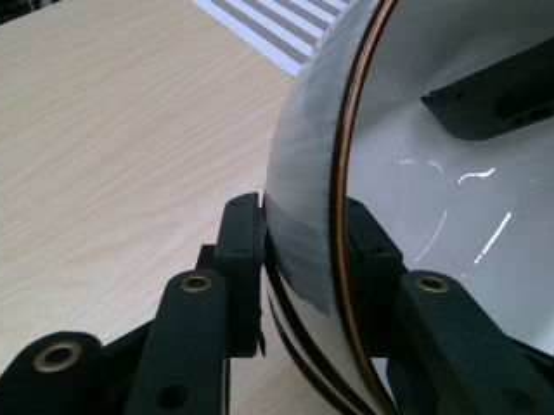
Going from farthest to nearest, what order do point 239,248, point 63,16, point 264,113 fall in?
point 63,16
point 264,113
point 239,248

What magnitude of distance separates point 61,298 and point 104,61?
230 mm

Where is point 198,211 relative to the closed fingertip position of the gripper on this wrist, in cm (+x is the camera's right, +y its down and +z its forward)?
(-5.3, -0.5, 11.5)

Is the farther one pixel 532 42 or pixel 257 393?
pixel 257 393

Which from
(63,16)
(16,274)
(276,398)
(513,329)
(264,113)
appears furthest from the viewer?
(63,16)

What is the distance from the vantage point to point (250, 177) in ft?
0.796

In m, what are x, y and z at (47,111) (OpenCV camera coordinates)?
(-0.188, -0.079, 0.298)

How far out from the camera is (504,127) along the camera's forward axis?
0.334 ft

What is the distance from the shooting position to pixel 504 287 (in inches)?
5.89

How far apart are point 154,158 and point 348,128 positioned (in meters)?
0.214

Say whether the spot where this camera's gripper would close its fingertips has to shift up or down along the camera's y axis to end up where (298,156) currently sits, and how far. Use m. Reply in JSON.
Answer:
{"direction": "up", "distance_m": 0.018}

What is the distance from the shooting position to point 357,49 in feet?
0.229

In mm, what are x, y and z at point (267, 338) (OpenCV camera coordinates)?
(-5, 64, 184)

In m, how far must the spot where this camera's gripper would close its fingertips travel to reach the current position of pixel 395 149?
0.052

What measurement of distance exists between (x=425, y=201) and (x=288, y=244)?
8.7 cm

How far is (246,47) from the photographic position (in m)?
0.328

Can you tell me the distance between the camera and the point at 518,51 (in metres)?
0.110

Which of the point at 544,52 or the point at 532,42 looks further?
the point at 532,42

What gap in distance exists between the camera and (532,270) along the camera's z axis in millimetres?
147

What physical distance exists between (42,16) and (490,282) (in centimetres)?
48.4

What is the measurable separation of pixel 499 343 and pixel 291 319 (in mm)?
41

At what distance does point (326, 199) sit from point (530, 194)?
0.377 feet

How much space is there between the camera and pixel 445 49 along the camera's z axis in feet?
0.352

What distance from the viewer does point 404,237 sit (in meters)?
0.151

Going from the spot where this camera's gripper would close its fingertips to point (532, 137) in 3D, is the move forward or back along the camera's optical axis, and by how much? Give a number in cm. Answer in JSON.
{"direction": "forward", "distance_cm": 2.3}

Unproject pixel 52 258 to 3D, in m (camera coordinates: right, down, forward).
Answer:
(-0.134, 0.031, 0.217)

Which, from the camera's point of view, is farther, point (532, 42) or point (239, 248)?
point (532, 42)
